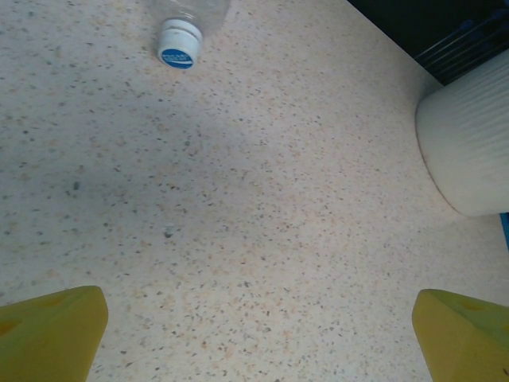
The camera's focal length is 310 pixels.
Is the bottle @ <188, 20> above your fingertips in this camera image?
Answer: Yes
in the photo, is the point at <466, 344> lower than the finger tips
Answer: Yes
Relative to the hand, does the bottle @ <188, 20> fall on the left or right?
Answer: Left
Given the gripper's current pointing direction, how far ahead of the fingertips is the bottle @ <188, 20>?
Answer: Roughly 7.7 in
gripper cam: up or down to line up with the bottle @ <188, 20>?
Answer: Up
